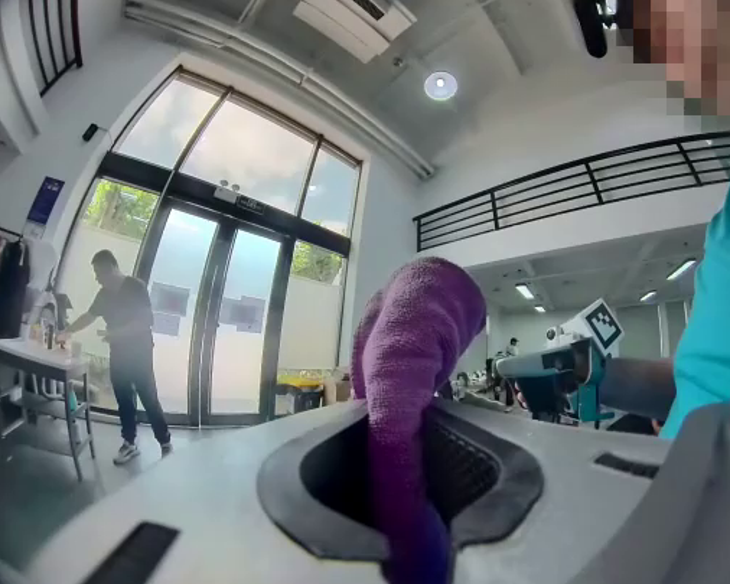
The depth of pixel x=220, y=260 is 221 centimetres.
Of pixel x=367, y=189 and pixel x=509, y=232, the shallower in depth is pixel x=509, y=232.
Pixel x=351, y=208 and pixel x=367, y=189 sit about 40 centimetres from each other.
